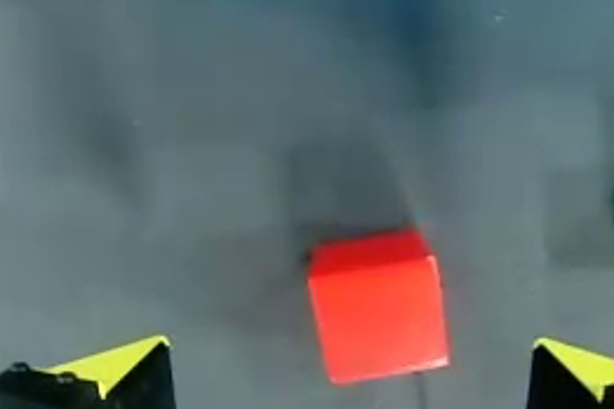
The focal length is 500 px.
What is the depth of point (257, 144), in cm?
13.7
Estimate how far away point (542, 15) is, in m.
0.134
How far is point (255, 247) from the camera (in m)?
0.140
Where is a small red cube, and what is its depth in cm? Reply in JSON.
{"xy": [377, 285], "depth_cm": 11.3}
